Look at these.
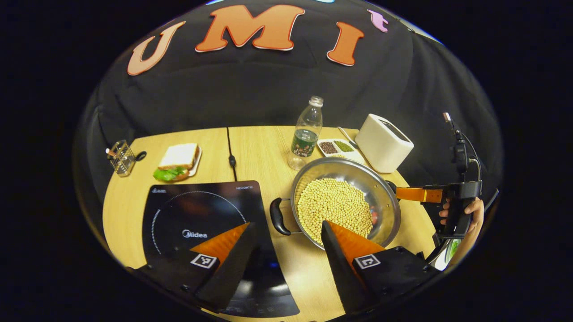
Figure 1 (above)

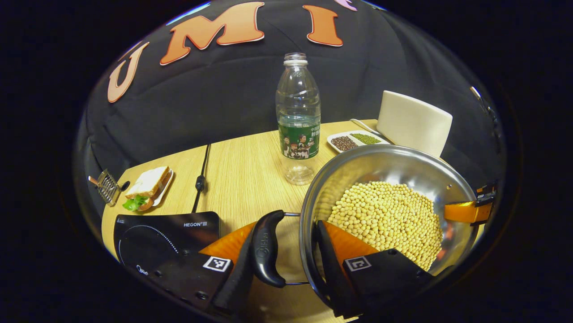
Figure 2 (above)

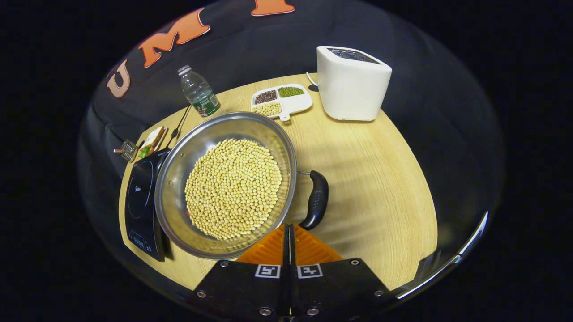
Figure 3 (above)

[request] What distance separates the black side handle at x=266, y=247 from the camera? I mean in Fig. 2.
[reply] Measured from the camera, the black side handle at x=266, y=247 is 8.6cm away.
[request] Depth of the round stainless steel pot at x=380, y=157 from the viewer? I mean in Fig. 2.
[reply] The range from the camera to the round stainless steel pot at x=380, y=157 is 18.5cm.
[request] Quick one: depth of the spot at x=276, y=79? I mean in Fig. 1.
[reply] Judging by eye, the spot at x=276, y=79 is 43.9cm from the camera.
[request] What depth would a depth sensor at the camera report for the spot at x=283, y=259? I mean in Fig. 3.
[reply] The z-distance from the camera to the spot at x=283, y=259 is 7.8cm.
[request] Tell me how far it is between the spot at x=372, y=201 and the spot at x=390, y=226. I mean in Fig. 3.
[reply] The real-world distance between the spot at x=372, y=201 and the spot at x=390, y=226 is approximately 6.0cm.
